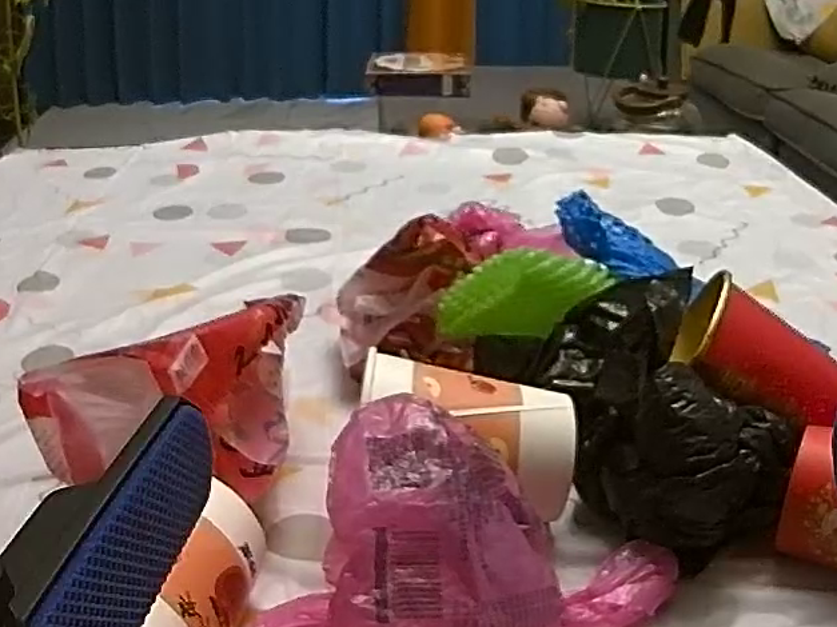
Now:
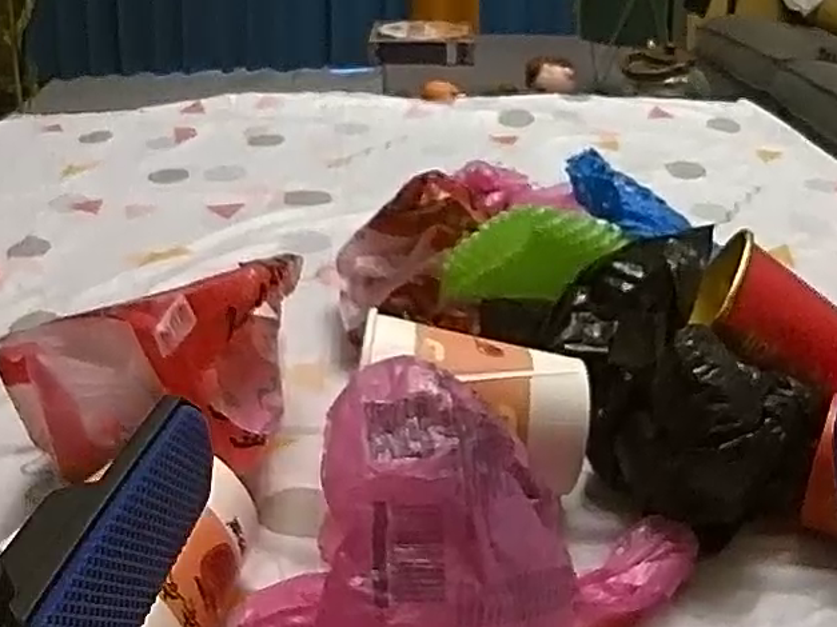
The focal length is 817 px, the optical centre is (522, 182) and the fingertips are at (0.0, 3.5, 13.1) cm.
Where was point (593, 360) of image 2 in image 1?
[579, 395]
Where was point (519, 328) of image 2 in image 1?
[511, 365]
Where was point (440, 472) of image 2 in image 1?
[436, 500]
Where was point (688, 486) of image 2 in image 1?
[668, 512]
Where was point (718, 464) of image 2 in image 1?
[697, 492]
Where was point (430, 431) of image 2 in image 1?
[427, 463]
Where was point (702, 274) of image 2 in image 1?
[682, 314]
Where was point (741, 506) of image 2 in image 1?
[719, 531]
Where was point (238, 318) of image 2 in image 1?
[246, 356]
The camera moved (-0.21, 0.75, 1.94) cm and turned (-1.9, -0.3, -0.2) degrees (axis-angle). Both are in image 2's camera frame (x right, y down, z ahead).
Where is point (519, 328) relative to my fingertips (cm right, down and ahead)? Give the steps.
In image 1: (511, 365)
Lens distortion: small
With the camera's turn undone = (511, 365) rotated by (1.9, 0.3, 0.2) degrees = (515, 337)
Disparity in y = 337 - 328 = 9 px, too small to triangulate
Depth by eye ≈ 35.4 cm
Right of the camera = (x - centre x) · depth / focal length = (519 - 522) · 35.4 / 817 = -0.1 cm
Down from the camera = (y - centre y) · depth / focal length = (328 - 182) · 35.4 / 817 = 6.3 cm
From the fingertips = (right, down, depth) - fingertips = (-0.1, 6.3, 35.4) - (0.0, 3.5, 13.1) = (-0.1, 2.8, 22.3) cm
Would closing now pinch that exact spot? no
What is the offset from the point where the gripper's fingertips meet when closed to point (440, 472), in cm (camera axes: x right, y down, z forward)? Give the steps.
In image 1: (436, 500)
Lens distortion: too large to triangulate
Depth by eye ≈ 20.6 cm
Right of the camera ≈ -2.2 cm
Down from the camera ≈ 7.7 cm
From the fingertips = (right, down, depth) - fingertips = (-2.2, 7.7, 20.6) - (0.0, 3.5, 13.1) = (-2.2, 4.2, 7.5) cm
Would closing now pinch that exact spot? no
